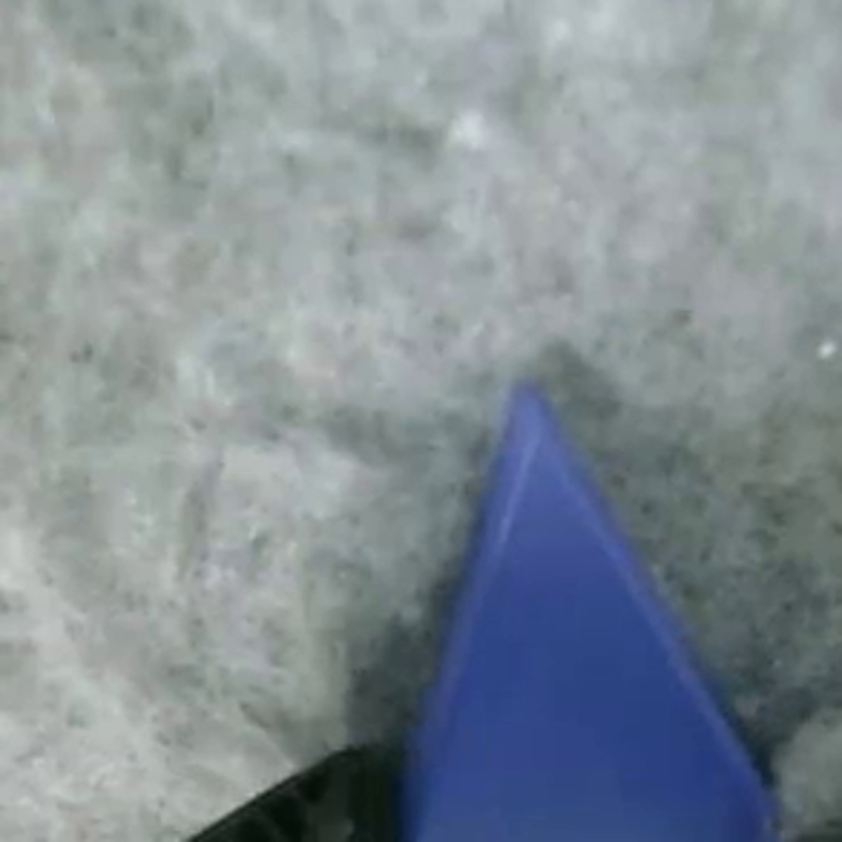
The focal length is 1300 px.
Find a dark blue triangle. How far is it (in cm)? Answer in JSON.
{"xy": [556, 708], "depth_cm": 10.7}
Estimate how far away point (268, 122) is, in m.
0.09
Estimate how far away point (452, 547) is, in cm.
10.9
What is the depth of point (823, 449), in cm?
10.5
